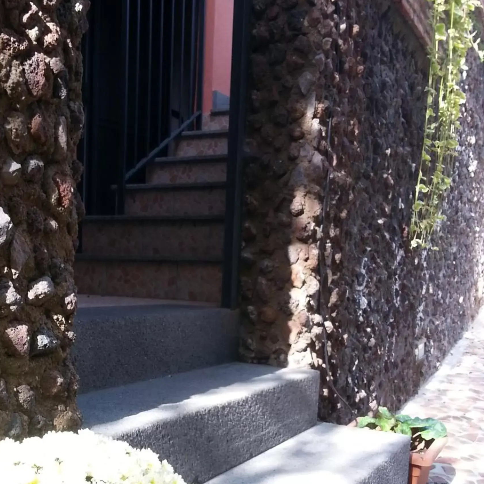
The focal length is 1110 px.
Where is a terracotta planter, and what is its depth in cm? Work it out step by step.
Pixel: (420, 463)
Endpoints: (353, 420), (429, 471)
Span in the image = sqrt((429 - 353)^2 + (471 - 420)^2) = 92 px
True span ≈ 29.8 cm
Distance = focal length * true span / span in the image = 1110 * 29.8 / 92 = 359.5 cm
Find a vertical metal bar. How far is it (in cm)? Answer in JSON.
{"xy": [124, 97], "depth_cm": 421.6}
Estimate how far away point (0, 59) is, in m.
2.272
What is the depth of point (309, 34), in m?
3.480
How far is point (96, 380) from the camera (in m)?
2.984
